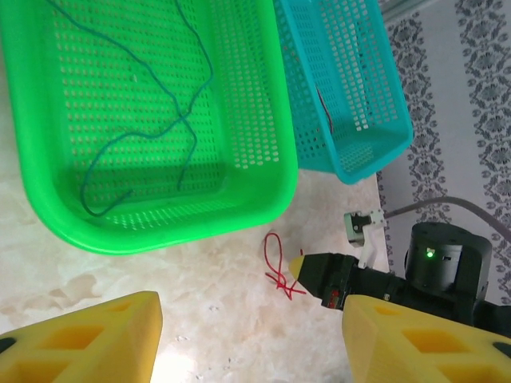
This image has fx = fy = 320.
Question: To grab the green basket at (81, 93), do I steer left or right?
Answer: left

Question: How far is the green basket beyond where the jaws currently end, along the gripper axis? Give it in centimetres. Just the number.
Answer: 26

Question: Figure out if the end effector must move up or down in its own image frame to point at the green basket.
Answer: up

